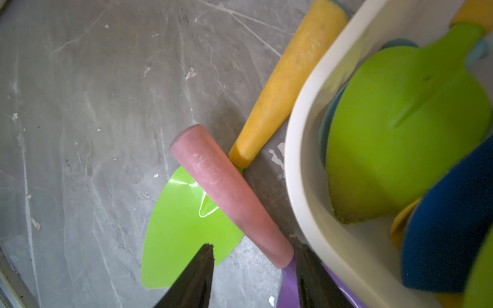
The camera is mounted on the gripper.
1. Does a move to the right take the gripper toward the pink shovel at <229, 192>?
no
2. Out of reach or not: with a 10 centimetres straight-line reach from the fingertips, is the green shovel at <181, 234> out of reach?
no
